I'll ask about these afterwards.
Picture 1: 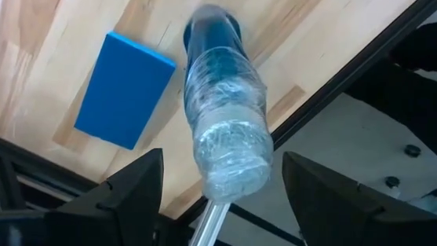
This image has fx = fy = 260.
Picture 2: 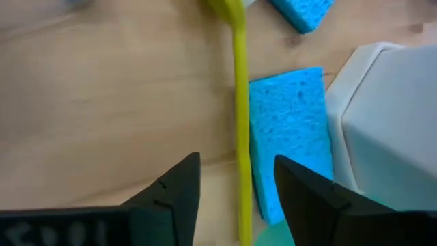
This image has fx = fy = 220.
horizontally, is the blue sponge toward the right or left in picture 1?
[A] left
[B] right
[A] left
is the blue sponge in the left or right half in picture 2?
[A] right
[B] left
[A] right
